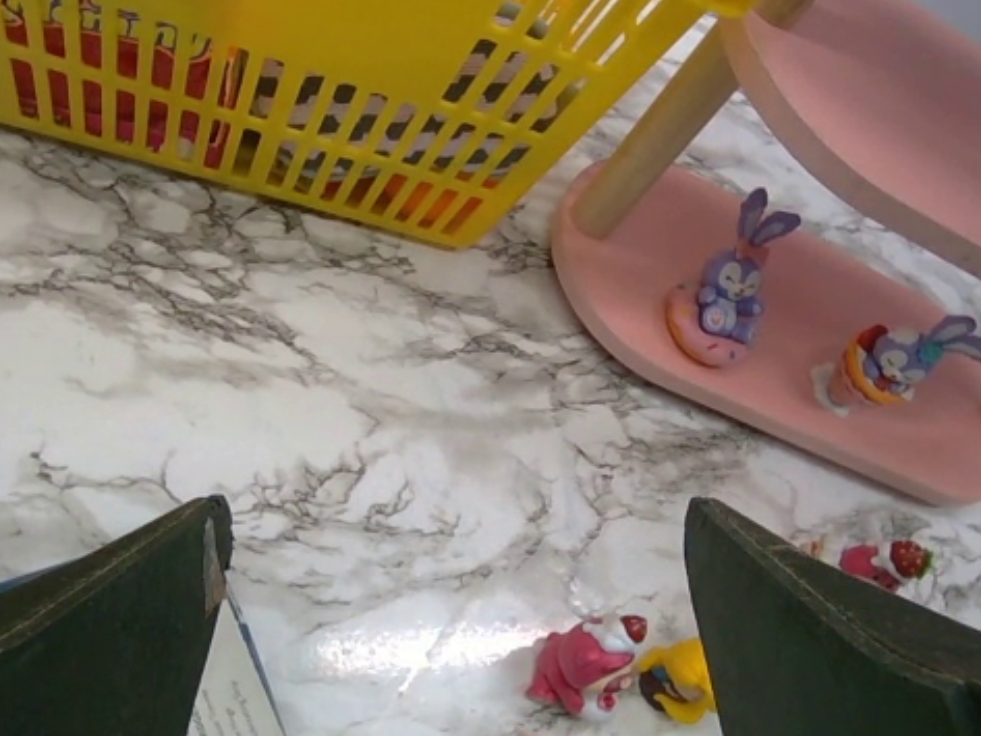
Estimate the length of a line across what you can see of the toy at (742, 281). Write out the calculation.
True size ~ 10.5 cm
Endpoints: (686, 351), (796, 214)
Size in pixels = sqrt((796 - 686)**2 + (351 - 214)**2) = 176 px
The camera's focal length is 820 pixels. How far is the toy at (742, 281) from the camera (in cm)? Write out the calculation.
Distance = focal length * true size / size in pixels = 820 * 10.5 / 176 = 48.9 cm
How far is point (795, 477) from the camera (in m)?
0.54
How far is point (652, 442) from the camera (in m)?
0.50
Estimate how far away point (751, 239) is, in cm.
47.7
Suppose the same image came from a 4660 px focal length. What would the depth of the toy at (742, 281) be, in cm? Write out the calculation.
Distance = focal length * true size / size in pixels = 4660 * 10.5 / 176 = 278.0 cm
